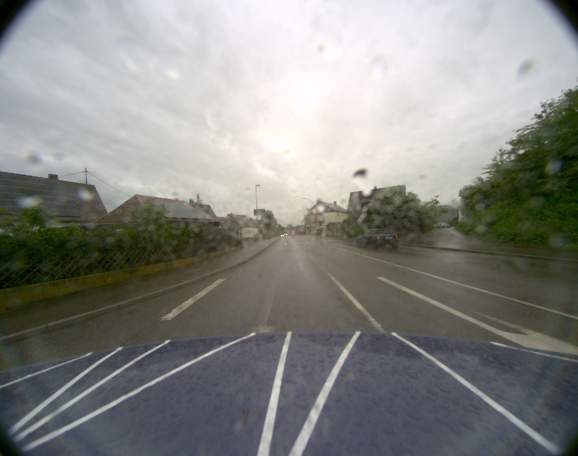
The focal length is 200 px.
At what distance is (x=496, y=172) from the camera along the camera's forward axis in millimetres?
15213

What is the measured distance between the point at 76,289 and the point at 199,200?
42.3 metres

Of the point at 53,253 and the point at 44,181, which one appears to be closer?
the point at 53,253

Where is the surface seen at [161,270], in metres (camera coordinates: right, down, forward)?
(-4.78, 1.48, 7.52)

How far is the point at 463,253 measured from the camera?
1106cm

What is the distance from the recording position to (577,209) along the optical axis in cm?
990

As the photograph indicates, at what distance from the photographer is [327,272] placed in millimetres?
7533

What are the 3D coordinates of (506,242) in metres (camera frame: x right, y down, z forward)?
(13.08, 0.72, 12.28)

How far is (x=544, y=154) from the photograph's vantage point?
1126cm

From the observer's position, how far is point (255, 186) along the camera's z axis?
92.4 feet

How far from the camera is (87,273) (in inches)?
222

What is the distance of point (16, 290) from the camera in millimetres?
4518

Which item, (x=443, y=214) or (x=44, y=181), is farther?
(x=443, y=214)

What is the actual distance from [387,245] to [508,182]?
10.4 m

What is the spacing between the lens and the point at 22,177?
20.4 meters

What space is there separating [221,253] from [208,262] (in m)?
1.82

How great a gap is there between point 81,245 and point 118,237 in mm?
1000

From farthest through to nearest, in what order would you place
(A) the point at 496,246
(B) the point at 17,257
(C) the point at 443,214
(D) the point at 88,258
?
(C) the point at 443,214 → (A) the point at 496,246 → (D) the point at 88,258 → (B) the point at 17,257

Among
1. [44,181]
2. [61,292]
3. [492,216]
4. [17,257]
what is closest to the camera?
[17,257]

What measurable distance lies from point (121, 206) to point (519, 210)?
1215 inches

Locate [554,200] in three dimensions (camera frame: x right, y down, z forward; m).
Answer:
(16.21, -1.83, 12.46)

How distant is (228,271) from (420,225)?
20317mm

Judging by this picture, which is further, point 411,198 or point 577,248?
point 411,198
